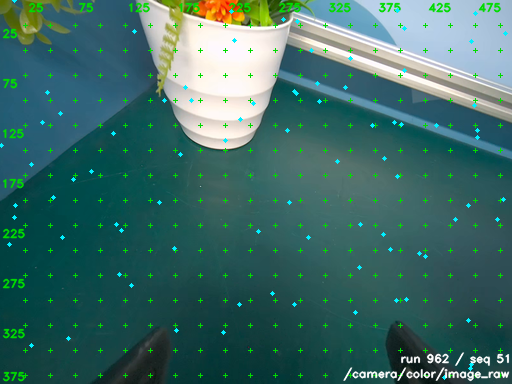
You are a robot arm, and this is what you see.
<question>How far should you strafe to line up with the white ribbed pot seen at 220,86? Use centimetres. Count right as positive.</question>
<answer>-4.6</answer>
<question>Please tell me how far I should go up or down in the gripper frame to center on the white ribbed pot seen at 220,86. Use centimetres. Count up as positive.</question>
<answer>8.8</answer>
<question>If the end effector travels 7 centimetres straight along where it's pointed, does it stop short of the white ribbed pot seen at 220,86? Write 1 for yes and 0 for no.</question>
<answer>1</answer>
